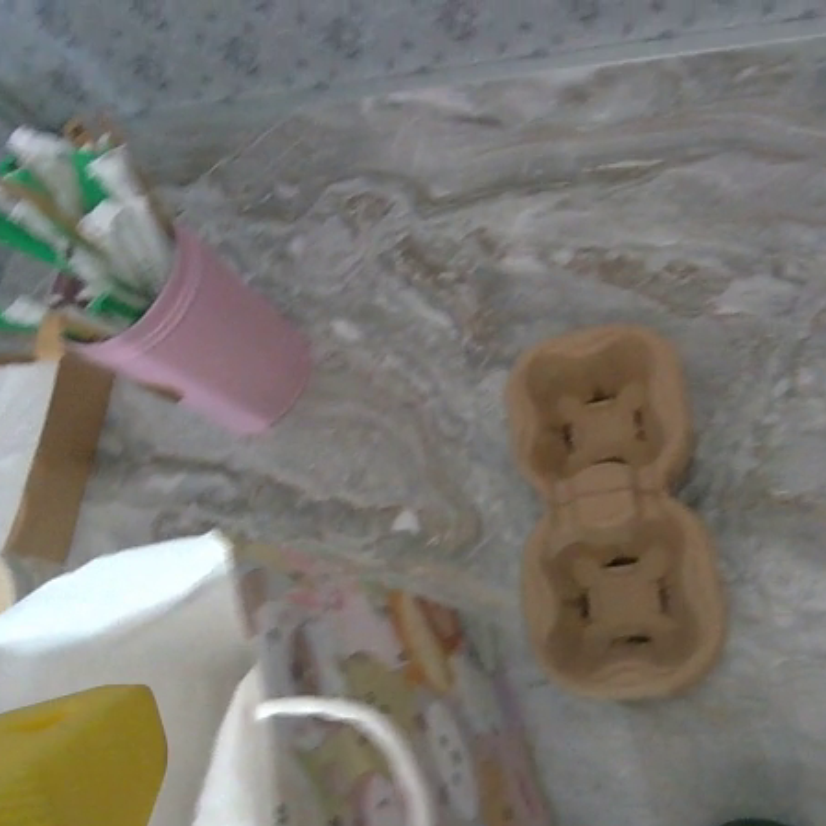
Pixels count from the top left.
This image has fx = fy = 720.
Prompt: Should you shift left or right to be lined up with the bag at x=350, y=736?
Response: Left.

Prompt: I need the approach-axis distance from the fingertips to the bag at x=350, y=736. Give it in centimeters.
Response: 11.0 cm.

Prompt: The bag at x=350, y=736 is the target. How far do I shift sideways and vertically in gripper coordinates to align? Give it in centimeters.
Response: Left by 5.5 cm, down by 12.5 cm.

